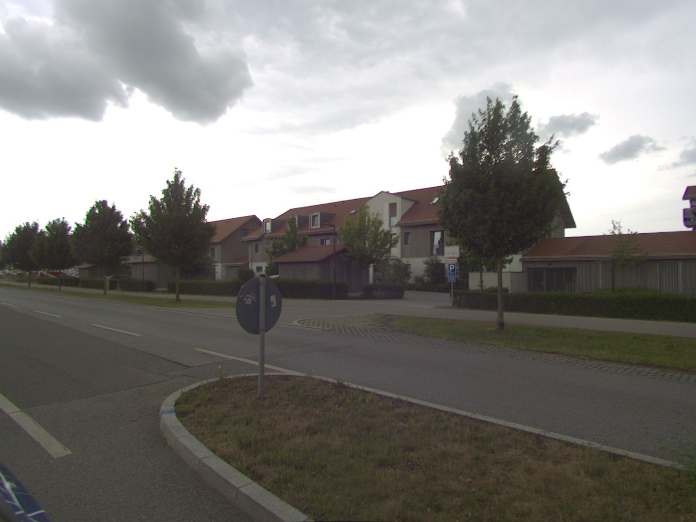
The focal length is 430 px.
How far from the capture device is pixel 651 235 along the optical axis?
31572 millimetres

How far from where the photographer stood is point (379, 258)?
28.0 metres

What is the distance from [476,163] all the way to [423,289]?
24785 millimetres

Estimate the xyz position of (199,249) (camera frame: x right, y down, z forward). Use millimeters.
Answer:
(-8530, -668, 24747)

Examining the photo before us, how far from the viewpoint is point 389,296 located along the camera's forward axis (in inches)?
1079

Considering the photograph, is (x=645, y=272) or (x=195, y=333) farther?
(x=645, y=272)

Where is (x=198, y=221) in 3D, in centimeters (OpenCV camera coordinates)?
(-852, -220, 2468)

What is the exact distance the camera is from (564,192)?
1137 centimetres

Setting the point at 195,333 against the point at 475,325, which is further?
the point at 475,325

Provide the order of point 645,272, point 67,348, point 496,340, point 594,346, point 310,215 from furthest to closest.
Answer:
1. point 310,215
2. point 645,272
3. point 496,340
4. point 594,346
5. point 67,348

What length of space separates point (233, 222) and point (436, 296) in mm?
43928

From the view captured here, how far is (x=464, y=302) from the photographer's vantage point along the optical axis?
19436 mm

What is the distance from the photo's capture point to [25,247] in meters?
47.7

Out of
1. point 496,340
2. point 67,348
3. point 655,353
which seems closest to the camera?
point 67,348

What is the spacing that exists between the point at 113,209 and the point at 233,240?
1177 inches

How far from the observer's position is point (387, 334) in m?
11.5

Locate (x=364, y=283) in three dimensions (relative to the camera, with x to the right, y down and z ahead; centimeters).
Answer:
(106, 148, 2860)

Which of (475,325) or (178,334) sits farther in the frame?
(475,325)

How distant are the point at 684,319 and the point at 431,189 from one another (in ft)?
105

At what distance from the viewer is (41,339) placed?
930 centimetres

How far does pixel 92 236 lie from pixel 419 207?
27889 mm

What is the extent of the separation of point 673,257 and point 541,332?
20614mm

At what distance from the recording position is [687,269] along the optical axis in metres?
26.7
